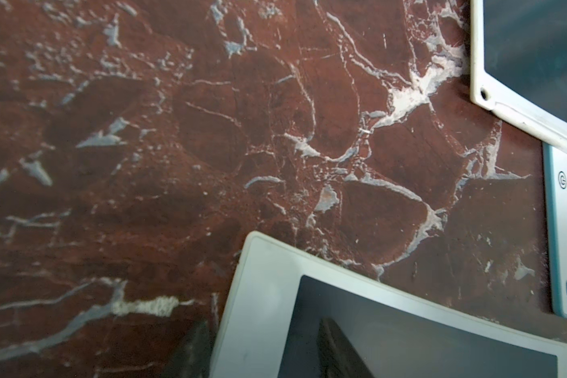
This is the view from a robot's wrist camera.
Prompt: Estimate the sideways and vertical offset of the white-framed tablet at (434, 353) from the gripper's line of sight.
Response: right by 9.0 centimeters, then down by 5.4 centimeters

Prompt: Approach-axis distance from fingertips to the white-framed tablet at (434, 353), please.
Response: 2.5 centimeters

